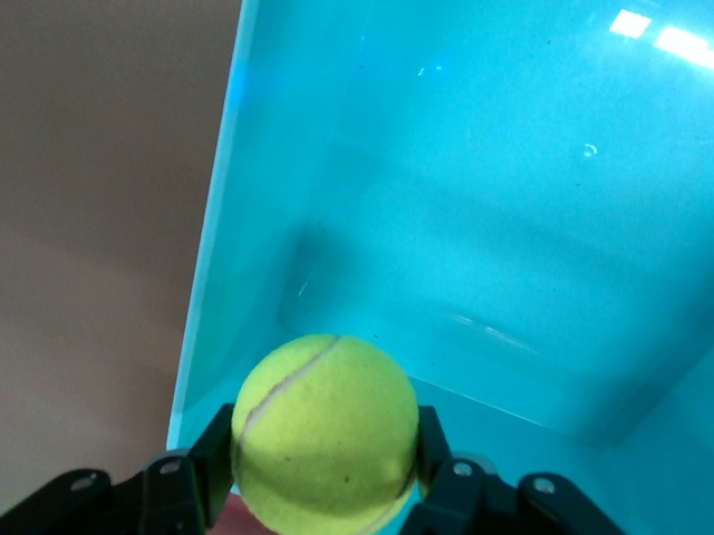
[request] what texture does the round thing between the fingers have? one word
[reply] fuzzy
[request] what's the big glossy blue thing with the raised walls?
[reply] It's an empty plastic bin.
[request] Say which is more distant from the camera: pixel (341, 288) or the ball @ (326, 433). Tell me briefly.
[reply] Farther: pixel (341, 288)
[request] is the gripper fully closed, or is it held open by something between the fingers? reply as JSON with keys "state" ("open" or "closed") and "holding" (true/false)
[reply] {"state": "open", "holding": true}
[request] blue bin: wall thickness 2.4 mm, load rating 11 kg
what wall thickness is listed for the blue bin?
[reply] The blue bin's wall thickness is listed as 2.4 mm.
